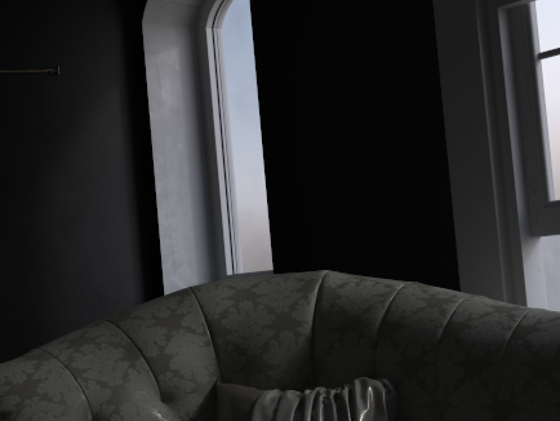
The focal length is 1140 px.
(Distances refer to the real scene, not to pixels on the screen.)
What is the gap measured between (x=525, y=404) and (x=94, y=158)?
2.96 metres

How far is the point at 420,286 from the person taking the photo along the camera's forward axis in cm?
331

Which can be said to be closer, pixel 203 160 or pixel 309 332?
pixel 309 332

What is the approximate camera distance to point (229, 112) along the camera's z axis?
17.9 feet

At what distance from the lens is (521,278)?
11.6 feet

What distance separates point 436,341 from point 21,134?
2613 millimetres

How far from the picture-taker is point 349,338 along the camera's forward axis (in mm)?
3216

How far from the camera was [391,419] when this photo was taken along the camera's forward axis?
3041 mm

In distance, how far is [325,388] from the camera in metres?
3.25

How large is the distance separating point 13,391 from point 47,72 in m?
2.46

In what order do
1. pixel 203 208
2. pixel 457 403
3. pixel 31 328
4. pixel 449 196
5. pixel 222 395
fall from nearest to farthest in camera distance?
pixel 457 403 → pixel 222 395 → pixel 449 196 → pixel 31 328 → pixel 203 208

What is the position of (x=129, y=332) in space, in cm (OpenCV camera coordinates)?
(-43, 35, 324)

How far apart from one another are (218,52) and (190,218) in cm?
81

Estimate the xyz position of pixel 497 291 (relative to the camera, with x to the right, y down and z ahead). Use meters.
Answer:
(0.68, 0.25, 3.57)

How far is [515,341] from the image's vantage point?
9.51 ft

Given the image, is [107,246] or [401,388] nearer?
[401,388]

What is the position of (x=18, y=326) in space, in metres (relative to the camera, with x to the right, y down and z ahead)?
(-1.13, 0.50, 4.93)

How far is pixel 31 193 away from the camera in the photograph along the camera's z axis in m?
5.04

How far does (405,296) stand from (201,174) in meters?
2.42

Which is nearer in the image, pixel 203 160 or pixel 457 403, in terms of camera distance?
pixel 457 403

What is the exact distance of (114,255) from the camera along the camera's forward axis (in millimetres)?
5265

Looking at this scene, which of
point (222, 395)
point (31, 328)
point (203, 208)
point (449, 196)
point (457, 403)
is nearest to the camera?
point (457, 403)

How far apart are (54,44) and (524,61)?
2.42m
